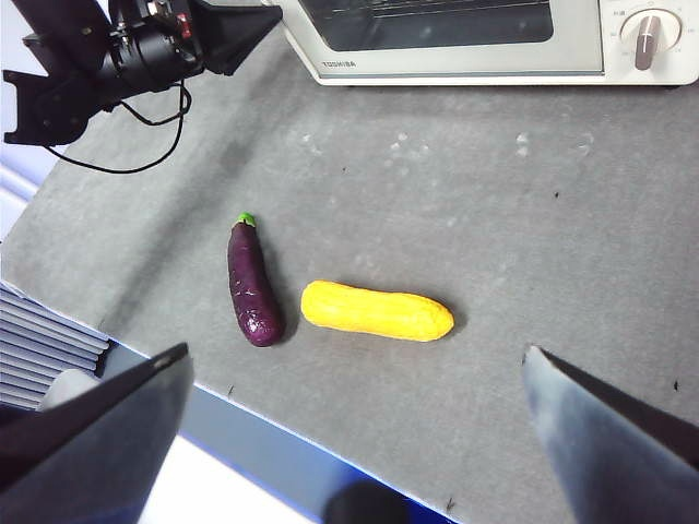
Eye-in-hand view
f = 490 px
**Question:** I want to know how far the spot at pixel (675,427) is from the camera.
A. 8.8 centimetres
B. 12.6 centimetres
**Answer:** A

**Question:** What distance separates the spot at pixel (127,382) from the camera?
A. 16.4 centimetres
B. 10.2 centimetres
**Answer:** B

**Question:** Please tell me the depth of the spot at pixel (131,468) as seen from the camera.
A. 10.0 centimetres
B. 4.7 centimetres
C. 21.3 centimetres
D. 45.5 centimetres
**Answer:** A

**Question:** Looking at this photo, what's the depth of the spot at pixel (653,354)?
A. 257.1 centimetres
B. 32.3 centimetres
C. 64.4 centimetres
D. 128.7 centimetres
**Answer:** B

